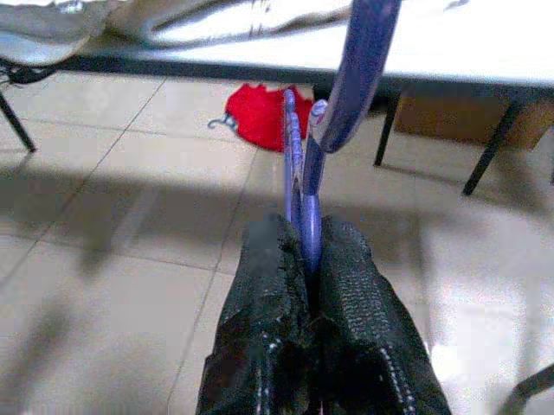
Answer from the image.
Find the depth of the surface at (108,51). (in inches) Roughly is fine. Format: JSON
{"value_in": 10}

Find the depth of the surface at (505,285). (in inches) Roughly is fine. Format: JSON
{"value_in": 36}

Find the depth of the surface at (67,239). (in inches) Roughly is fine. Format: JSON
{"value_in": 41}

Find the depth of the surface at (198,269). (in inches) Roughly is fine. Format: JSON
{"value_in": 38}

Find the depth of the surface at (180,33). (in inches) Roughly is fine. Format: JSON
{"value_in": 10}

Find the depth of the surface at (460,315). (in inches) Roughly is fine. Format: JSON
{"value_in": 34}

